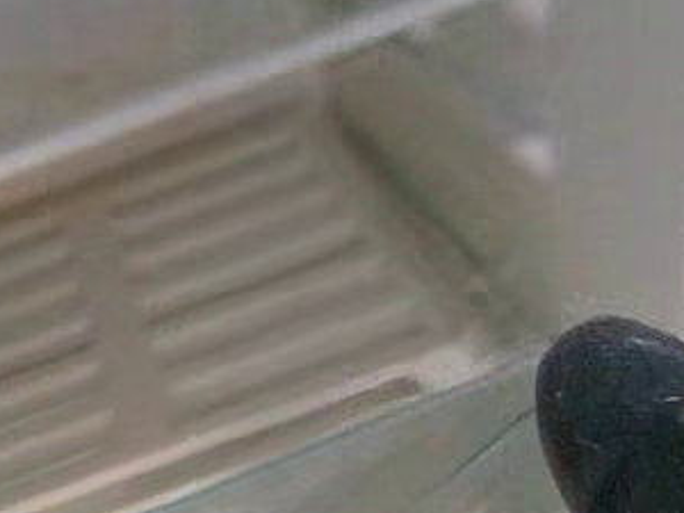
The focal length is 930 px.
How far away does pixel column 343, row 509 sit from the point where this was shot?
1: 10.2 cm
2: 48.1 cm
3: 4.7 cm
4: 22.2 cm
2
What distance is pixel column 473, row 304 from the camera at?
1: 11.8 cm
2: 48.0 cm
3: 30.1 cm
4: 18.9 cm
2
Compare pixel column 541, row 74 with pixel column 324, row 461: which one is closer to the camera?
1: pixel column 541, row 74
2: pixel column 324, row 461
1
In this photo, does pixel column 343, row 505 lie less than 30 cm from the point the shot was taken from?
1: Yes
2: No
2
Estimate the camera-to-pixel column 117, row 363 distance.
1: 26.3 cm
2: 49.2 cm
2
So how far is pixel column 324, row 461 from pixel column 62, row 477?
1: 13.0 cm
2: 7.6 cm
1
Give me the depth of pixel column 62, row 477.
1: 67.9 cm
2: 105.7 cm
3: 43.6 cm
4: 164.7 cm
3
